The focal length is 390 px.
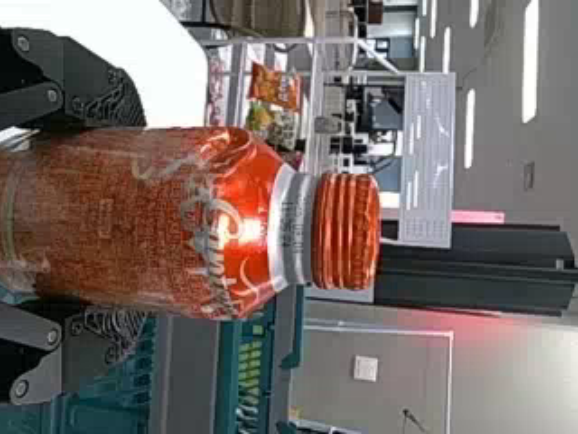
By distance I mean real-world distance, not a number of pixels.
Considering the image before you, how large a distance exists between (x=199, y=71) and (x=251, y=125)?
2.695 feet

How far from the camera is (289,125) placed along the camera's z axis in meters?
1.62

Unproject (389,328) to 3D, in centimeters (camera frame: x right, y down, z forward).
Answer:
(50.8, 56.3, 198.3)

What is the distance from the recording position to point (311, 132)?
1454mm

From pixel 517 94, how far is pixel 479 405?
369.8 cm

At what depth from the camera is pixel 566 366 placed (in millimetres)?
1985

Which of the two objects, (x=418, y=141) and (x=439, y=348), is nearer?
(x=418, y=141)

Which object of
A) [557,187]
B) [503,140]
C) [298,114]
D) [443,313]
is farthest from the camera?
[503,140]

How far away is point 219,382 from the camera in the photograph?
261 mm

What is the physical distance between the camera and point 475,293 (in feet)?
4.86

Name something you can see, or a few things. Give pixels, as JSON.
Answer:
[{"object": "orange-red bottle", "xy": [177, 221]}, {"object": "basket", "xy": [239, 375]}]

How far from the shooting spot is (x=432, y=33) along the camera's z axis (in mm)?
7957

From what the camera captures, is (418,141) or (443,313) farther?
(443,313)

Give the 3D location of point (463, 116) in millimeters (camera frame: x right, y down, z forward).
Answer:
(2857, -1647, 6379)

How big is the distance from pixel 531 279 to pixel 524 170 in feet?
10.23

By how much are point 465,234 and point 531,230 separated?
0.25 m

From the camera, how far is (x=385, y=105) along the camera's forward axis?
8593 millimetres

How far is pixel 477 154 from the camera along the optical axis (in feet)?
17.95
